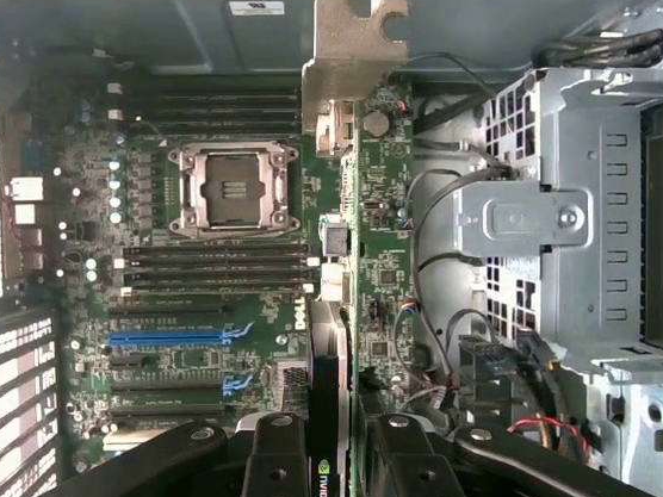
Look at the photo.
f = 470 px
which is deeper the gpu at (377, 250) or the metal drive cage at (563, 225)
gpu
Which is at a greater distance from the camera, the processor socket at (227, 186) or the spot at (632, 483)?
processor socket at (227, 186)
Say the depth of the spot at (24, 227). Answer in centimetres. Digits only.
34.4
Ranking the spot at (227, 35) and the spot at (235, 67) by distance from the camera, which comes out farther?
spot at (235, 67)
